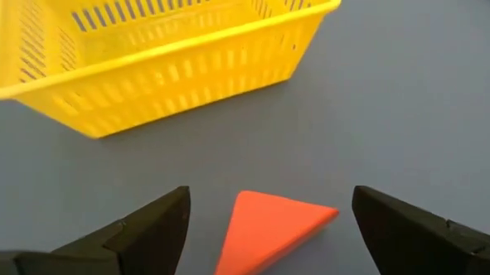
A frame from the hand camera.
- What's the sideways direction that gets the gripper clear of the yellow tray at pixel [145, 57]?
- right
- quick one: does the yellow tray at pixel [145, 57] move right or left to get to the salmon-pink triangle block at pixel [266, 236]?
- right
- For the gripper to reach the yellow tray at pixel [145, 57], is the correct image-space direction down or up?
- up
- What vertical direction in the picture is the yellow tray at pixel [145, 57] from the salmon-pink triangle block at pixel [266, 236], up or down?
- up
